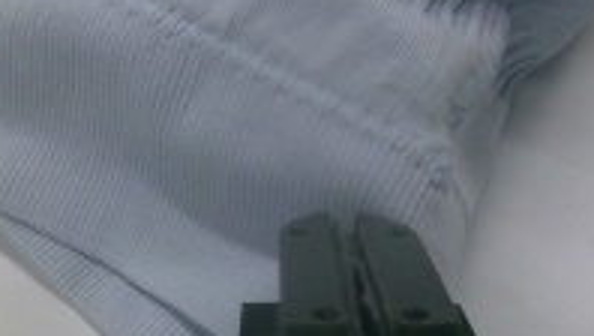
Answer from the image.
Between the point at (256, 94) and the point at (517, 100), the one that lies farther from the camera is the point at (517, 100).
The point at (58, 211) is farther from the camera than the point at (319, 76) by 2.4 cm.
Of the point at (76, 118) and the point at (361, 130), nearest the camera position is the point at (361, 130).
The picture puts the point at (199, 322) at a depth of 11.2 cm.
